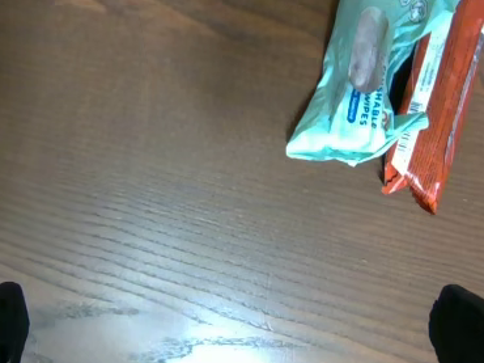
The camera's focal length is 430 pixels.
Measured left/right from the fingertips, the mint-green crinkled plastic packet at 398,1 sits 9.0 centimeters to the right.
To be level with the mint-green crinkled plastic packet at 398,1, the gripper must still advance 16.4 centimeters.
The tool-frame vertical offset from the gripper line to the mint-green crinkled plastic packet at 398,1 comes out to 4.8 centimeters up.
